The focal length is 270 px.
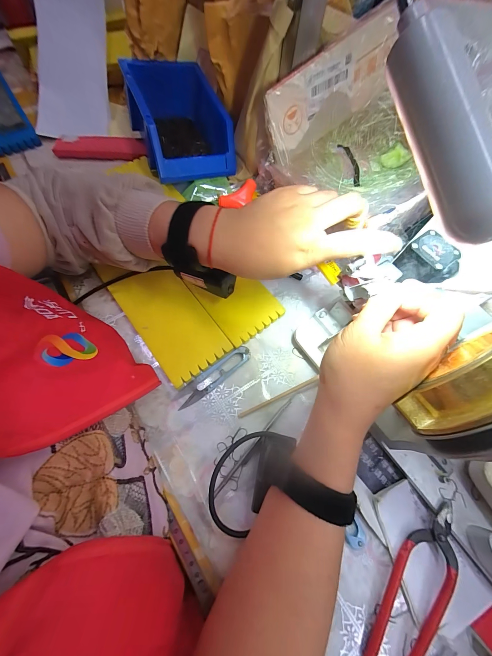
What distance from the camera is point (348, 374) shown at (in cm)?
18.7

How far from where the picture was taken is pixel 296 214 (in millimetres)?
226

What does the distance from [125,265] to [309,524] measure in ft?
0.945

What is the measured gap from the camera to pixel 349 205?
227 mm

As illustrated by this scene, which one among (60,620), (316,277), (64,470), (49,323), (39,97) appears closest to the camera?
(60,620)

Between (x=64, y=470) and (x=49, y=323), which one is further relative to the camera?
(x=49, y=323)

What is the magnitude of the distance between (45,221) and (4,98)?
16.40 inches

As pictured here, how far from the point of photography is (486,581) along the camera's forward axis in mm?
252

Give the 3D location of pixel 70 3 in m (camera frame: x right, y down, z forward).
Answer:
(-0.320, -0.591, 0.490)

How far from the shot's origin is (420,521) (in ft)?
0.880

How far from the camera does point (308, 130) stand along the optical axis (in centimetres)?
35.6

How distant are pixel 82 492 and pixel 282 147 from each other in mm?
417

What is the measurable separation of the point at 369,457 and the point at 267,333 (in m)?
0.176

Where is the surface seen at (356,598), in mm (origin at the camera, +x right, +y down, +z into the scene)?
(102, 249, 251)

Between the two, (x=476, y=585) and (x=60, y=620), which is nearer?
(x=60, y=620)

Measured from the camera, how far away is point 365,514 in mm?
266

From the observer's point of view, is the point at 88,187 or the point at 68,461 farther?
the point at 88,187

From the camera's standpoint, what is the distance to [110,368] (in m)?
0.247

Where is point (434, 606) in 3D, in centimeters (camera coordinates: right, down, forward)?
(16.9, 25.0, 24.4)

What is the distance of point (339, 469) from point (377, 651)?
0.197 metres

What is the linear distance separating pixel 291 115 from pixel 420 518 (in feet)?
1.537

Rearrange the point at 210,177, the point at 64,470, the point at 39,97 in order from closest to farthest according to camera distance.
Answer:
the point at 64,470 < the point at 210,177 < the point at 39,97

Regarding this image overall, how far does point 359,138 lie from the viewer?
1.283 feet
